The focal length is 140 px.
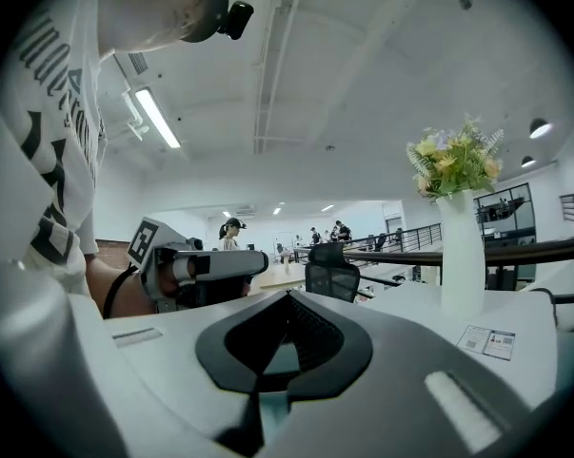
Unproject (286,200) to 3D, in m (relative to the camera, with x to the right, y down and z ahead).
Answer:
(-0.025, -0.698, 3.541)

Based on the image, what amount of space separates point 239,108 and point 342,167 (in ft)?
9.409

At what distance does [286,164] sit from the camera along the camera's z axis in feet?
11.352

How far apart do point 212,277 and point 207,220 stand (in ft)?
17.920

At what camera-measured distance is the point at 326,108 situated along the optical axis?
224.2 centimetres

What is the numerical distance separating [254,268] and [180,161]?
410.3 cm

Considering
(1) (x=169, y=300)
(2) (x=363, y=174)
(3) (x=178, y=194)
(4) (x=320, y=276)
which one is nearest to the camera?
(1) (x=169, y=300)

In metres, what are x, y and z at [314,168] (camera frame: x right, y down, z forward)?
(0.719, -1.582, 3.561)

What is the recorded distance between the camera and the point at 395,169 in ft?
12.083

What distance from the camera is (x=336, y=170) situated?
11.822 ft

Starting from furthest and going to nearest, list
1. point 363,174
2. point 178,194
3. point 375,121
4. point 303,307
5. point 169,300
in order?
point 363,174 > point 178,194 > point 375,121 > point 169,300 > point 303,307

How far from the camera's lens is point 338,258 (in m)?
0.915

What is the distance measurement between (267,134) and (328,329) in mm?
3434

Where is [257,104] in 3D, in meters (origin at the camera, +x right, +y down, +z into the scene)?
(-0.508, -2.069, 1.934)

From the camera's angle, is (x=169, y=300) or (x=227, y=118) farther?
(x=227, y=118)

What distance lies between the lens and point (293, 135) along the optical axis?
3015 millimetres

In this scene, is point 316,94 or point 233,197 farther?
point 233,197

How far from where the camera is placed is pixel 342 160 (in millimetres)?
3568

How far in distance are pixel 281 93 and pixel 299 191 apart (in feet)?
7.177

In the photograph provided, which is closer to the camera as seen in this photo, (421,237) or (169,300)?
(169,300)

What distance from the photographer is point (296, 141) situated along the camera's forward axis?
3119mm

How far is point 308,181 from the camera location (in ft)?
11.741

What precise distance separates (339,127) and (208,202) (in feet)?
11.310
